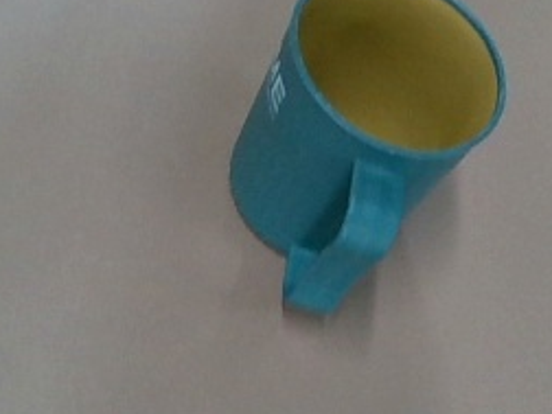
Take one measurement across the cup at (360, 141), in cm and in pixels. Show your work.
Physical size ≈ 7.0 cm
Edges: (270, 64), (424, 197)
Apparent size = √((424 − 270)² + (197 − 64)²) = 203 px
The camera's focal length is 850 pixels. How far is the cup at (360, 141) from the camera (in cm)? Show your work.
Distance = focal length × physical size / apparent size = 850 × 7.0 / 203 = 29.3 cm
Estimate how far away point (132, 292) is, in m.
0.313
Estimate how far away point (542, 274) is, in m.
0.378
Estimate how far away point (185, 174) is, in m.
0.348
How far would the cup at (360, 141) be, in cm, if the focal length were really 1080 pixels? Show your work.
Distance = focal length × physical size / apparent size = 1080 × 7.0 / 203 = 37.2 cm
